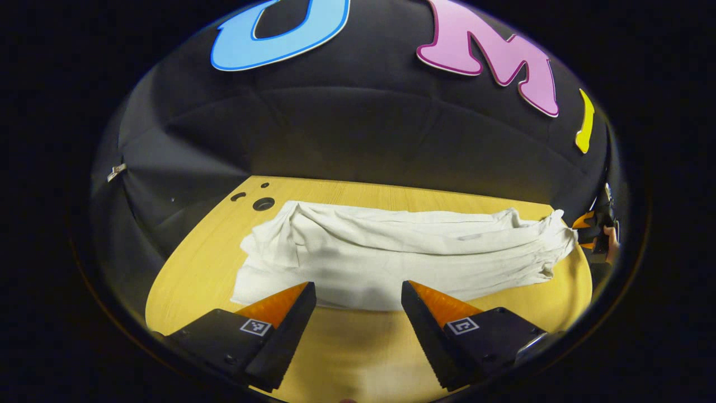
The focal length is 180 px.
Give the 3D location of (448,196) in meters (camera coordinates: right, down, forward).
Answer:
(0.232, -0.025, 0.416)

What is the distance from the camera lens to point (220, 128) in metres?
0.303

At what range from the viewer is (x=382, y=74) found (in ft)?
0.688

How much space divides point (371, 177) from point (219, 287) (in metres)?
0.413

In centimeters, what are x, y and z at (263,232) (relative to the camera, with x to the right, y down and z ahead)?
(-15.1, 4.9, 25.6)

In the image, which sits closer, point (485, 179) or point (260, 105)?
point (260, 105)

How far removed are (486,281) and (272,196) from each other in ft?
1.594

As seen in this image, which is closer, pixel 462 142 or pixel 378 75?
pixel 378 75

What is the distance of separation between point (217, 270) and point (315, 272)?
6.87 inches

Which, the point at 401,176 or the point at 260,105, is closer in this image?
the point at 260,105

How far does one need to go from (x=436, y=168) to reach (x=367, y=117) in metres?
0.201

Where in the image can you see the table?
(346,347)

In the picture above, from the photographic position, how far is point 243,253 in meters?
0.249

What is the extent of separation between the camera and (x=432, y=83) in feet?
0.688

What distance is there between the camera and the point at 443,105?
0.791 feet

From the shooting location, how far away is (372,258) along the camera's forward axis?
25.1 centimetres

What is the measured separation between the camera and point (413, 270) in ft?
0.780

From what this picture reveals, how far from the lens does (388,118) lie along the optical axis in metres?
0.283
